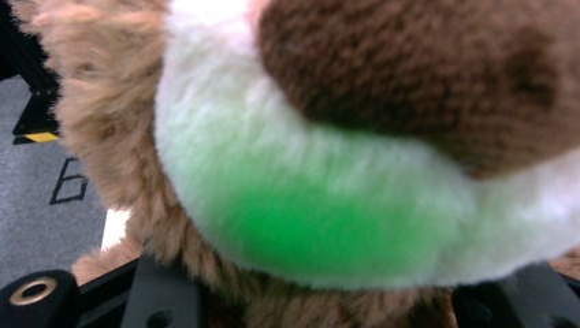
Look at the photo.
**Could you check if point [36, 205] is closer to the camera than 0.4 m? True or false?**
False.

**please estimate depth for point [22, 62]
Report lengths in meters.**
Close to 1.084 m.

**2.9 m — is point [19, 126] closer than that to the camera? True or false?**
True.

